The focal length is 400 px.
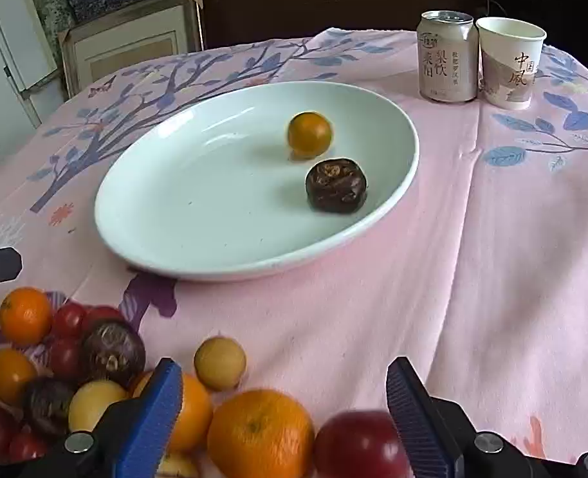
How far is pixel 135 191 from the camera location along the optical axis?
1.070ft

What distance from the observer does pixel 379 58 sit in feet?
1.56

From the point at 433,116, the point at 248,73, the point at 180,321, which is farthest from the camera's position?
the point at 248,73

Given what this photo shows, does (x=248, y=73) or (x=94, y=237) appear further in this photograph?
(x=248, y=73)

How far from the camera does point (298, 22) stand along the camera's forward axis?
1080mm

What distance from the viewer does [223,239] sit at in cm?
27.2

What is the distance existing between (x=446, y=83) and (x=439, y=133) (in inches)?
2.71

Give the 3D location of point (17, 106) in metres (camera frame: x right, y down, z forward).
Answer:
(-1.053, -0.529, 1.188)

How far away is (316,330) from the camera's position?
216 millimetres

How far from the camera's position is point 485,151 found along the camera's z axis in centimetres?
30.1

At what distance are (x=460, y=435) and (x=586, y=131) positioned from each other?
353 millimetres

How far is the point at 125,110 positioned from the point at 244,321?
16.84 inches

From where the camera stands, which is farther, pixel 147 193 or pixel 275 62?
pixel 275 62

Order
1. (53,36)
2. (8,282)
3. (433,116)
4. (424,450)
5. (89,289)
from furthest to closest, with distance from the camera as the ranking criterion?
1. (53,36)
2. (433,116)
3. (8,282)
4. (89,289)
5. (424,450)

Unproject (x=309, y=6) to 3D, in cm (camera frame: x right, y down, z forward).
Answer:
(4.8, -69.6, 104.0)

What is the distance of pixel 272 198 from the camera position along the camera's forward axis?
29.7cm

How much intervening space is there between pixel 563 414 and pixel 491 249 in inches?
4.47

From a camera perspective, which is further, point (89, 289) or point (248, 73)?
point (248, 73)

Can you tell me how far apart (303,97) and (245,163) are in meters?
0.10

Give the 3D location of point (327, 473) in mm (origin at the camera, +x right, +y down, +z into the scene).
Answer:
(14, 93, 139)

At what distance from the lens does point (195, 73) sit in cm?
56.2

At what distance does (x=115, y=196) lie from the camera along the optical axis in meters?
0.31

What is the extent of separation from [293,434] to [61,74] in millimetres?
1735
